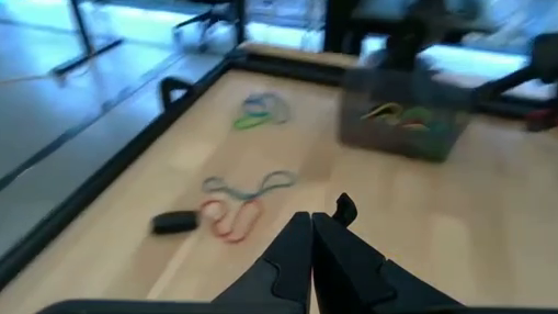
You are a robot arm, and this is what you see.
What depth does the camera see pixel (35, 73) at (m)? Roughly 2.64 metres.
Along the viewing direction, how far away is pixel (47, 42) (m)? That's 3.12 metres.
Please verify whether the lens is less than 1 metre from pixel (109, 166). yes
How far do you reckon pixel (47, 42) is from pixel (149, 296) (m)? roughly 3.58 metres
